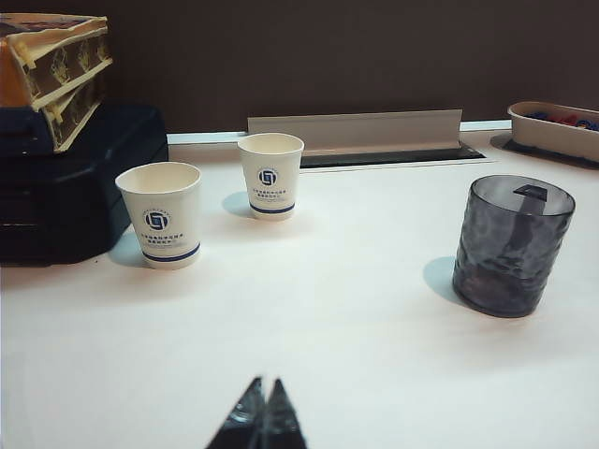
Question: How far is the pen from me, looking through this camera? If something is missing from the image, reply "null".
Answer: null

Question: From this vantage point, how far off is pixel (x=124, y=253)?
Answer: roughly 43.7 cm

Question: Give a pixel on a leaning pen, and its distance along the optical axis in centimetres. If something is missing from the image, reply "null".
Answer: null

Question: Depth to the dimpled mug, please. If something is missing from the image, reply "null".
Answer: roughly 32.6 cm

Question: How far is the dark case at (x=65, y=178) from pixel (x=412, y=270)? If something is missing from the image, reply "null".
Answer: roughly 33.2 cm

Question: Estimate depth: pixel (x=553, y=380).
Answer: roughly 30.1 cm

